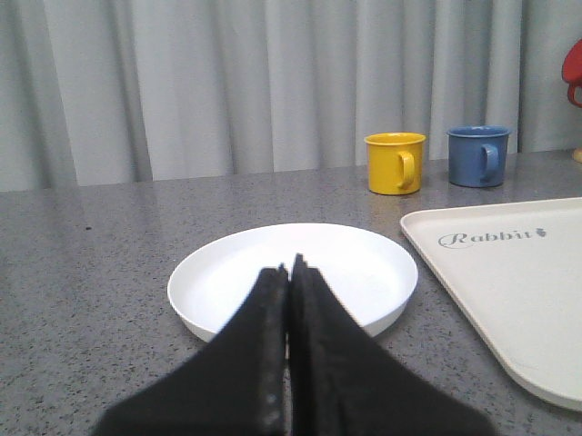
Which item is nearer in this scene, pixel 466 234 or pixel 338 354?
pixel 338 354

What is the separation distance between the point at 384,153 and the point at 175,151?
1.114 ft

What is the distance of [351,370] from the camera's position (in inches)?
2.81

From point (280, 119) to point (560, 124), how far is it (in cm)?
45.0

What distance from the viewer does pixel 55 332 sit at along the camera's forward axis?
31.8 centimetres

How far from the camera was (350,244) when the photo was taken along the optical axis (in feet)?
1.336

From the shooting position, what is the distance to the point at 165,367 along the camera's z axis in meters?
0.271

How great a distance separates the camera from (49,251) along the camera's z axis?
46.7 centimetres

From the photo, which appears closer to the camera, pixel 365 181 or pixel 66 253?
pixel 66 253

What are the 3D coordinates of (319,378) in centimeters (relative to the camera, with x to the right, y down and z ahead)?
(0.5, 2.9, 7.3)

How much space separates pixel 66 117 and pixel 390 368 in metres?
0.724

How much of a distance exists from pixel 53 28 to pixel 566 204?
0.696 m

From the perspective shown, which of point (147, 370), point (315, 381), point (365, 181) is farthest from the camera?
point (365, 181)

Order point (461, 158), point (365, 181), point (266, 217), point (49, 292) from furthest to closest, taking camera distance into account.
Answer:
point (365, 181) > point (461, 158) > point (266, 217) > point (49, 292)

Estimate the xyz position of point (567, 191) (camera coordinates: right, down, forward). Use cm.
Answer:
(32.7, -0.8, 53.2)

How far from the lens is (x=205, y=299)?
1.114 feet

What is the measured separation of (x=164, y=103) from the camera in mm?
688

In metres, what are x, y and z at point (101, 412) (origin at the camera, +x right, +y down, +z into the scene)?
(-0.101, 0.114, 0.238)

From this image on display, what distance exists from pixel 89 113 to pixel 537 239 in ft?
2.043

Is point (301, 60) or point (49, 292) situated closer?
point (49, 292)

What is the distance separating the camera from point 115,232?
508mm

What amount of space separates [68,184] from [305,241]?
0.487m

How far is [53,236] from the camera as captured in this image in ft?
1.670
